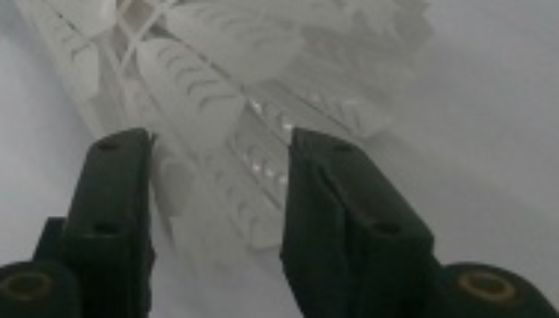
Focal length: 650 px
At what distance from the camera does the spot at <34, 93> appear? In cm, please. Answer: 15.4cm
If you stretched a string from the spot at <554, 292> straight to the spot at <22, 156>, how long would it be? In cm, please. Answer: 12.2cm
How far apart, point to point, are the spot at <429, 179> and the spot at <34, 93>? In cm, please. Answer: 9.5cm
